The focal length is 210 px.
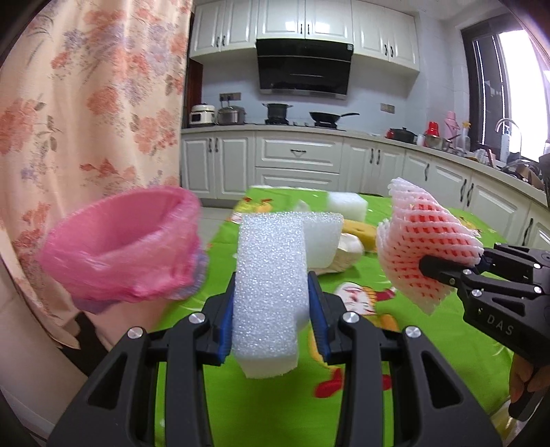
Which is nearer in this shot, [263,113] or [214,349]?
[214,349]

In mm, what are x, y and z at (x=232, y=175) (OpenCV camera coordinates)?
(-371, -462, 1858)

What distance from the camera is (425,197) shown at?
0.452 feet

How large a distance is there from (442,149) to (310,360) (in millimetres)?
1552

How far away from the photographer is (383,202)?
21.03 inches

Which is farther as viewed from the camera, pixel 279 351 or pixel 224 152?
pixel 224 152

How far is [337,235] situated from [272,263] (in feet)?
0.165

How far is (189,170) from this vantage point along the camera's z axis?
6.192 feet

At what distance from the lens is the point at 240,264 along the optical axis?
0.337ft

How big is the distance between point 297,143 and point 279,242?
170.6 cm

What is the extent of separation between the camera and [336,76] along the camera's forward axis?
1.623 m

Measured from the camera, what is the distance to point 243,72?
6.122ft

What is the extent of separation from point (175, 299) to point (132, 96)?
1.721ft

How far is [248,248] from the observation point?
0.359 feet

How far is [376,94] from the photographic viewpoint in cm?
176.5

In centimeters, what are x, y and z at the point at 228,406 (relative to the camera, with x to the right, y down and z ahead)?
(-3.6, 13.9, 11.7)

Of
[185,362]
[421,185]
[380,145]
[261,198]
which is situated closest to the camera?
[185,362]

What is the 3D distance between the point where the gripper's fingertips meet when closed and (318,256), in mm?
35

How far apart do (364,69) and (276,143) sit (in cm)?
136.1

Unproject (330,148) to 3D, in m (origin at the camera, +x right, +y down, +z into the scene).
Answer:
(0.468, -0.651, 1.633)

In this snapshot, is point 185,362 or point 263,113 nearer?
point 185,362

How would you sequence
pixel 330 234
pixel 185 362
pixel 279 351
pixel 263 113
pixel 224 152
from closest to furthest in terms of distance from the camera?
pixel 185 362 → pixel 279 351 → pixel 330 234 → pixel 224 152 → pixel 263 113

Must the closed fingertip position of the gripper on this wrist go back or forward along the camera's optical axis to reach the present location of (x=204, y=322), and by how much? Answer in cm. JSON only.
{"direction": "back", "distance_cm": 5.8}

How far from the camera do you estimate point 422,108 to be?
4.686ft

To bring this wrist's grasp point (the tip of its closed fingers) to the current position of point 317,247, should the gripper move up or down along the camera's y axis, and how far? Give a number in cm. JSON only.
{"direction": "up", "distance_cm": 2.2}

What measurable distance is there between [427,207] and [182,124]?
2.455m

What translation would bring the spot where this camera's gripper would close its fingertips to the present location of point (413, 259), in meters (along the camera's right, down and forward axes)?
(0.117, -0.007, 0.019)
